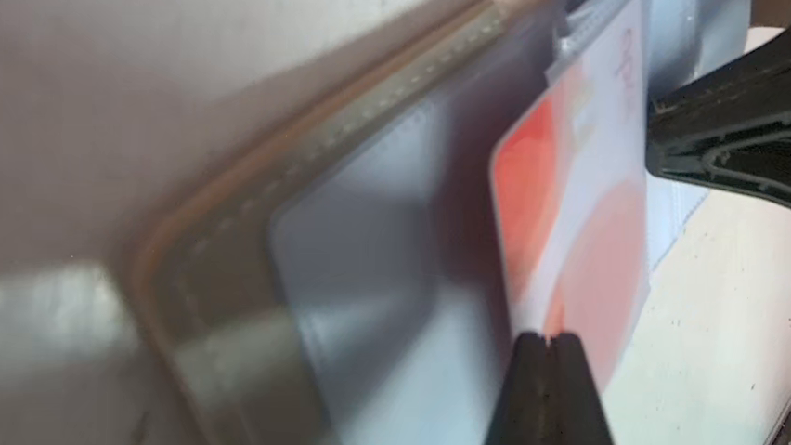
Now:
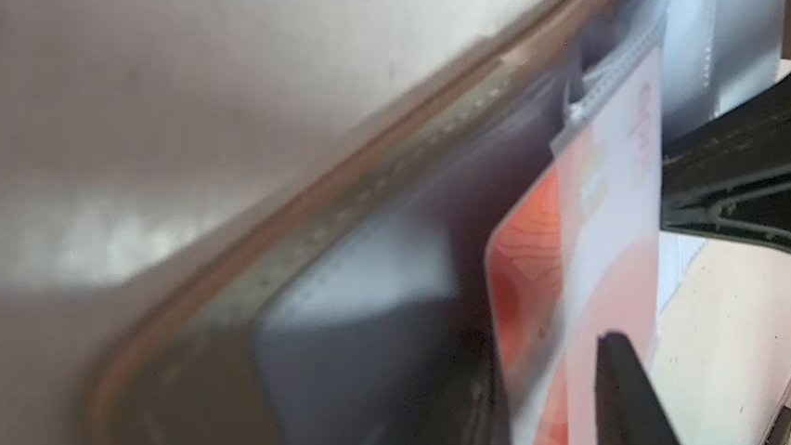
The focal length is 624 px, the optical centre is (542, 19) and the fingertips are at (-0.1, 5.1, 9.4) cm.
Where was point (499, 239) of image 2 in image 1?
[498, 157]
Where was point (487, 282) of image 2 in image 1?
[490, 194]
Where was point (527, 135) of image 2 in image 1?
[517, 67]
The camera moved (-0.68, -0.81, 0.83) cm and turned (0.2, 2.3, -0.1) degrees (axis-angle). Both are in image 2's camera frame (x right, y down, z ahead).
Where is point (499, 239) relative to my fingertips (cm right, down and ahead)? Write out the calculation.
In image 1: (498, 157)
Lens distortion: small
Without the rotation = (498, 157) rotated by (-0.2, -2.3, 0.1) degrees = (472, 160)
Disparity in y = 160 - 239 = -79 px
Pixels from centre = 160 - 19 = 141 px
Depth = (focal length * move down - pixels from centre * move ahead) / disparity = (624 * (-0.81) - 141 * 0.83) / (-79) = (-505.44 - 117.03) / (-79) = -622.47 / (-79) = 7.9 cm
Right of the camera ~ -0.6 cm
Down from the camera ~ 2.6 cm
From the fingertips = (right, down, depth) - fingertips = (-0.6, 2.6, 7.9) - (-0.1, 5.1, 9.4) = (-0.5, -2.5, -1.5) cm
Would closing now pinch that exact spot? no
